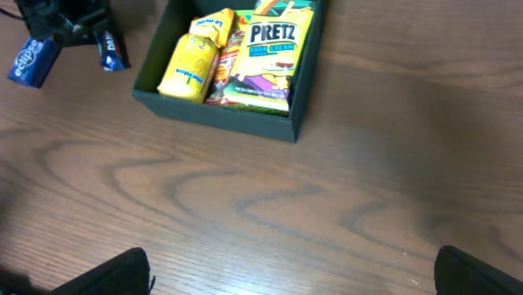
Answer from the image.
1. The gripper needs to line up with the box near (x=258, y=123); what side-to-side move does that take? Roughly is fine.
left 4 cm
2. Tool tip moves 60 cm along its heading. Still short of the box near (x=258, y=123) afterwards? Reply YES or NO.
NO
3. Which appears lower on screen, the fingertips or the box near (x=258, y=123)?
the fingertips
